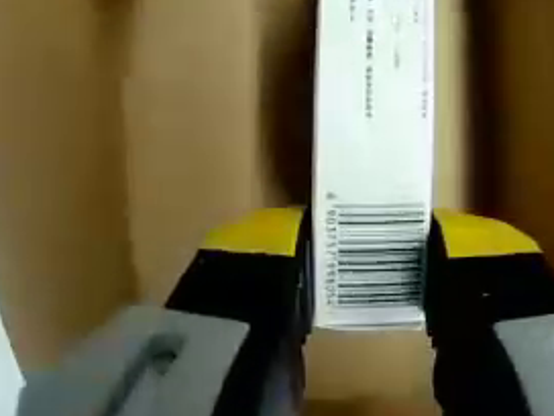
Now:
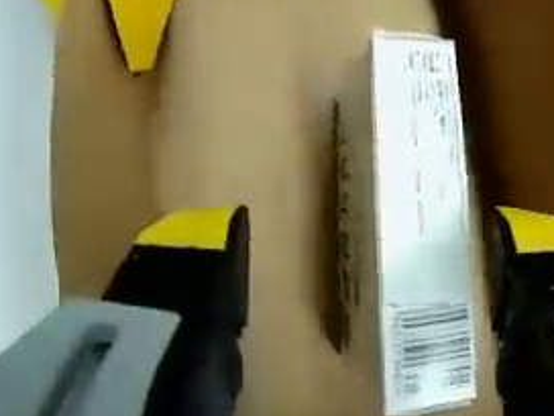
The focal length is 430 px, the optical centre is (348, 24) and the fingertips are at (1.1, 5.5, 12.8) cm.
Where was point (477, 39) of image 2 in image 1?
out of view
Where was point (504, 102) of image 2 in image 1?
[523, 44]
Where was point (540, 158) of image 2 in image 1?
[553, 111]
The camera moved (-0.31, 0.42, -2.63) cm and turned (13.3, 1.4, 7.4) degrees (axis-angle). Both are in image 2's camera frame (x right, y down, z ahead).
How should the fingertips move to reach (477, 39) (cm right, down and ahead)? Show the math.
Match in image 1: out of view, so can't triangulate
Estimated depth ≈ 19.1 cm
Right of the camera ≈ 5.9 cm
Down from the camera ≈ 0.7 cm
Offset = (right, down, depth) - fingertips = (5.9, 0.7, 19.1) - (1.1, 5.5, 12.8) = (4.8, -4.8, 6.3) cm
Between the fingers? no
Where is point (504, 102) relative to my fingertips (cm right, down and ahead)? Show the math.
Match in image 1: (523, 44)
Lens distortion: too large to triangulate
Estimated depth ≈ 17.2 cm
Right of the camera ≈ 6.6 cm
Down from the camera ≈ 3.3 cm
Offset = (right, down, depth) - fingertips = (6.6, 3.3, 17.2) - (1.1, 5.5, 12.8) = (5.5, -2.2, 4.4) cm
Between the fingers? no
